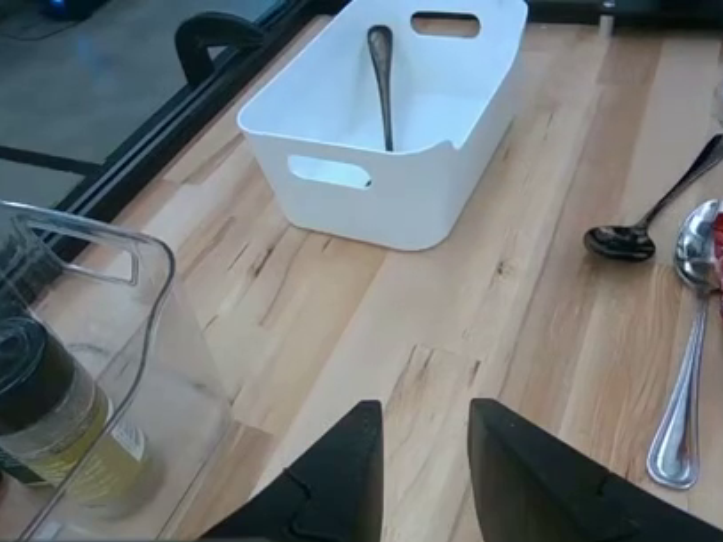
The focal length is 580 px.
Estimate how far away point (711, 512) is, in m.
0.249
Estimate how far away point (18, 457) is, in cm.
23.4
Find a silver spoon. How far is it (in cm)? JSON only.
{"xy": [379, 32], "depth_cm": 45.6}
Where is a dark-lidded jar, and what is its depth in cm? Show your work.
Location: (23, 391)
Opposite edges: (19, 459), (84, 368)
Apparent size = √((84 - 19)² + (459 - 368)²) = 112 px
Real size ≈ 4.3 cm
Distance from the camera = focal length × real size / apparent size = 580 × 4.3 / 112 = 22.3 cm
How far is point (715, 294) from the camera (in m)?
0.320
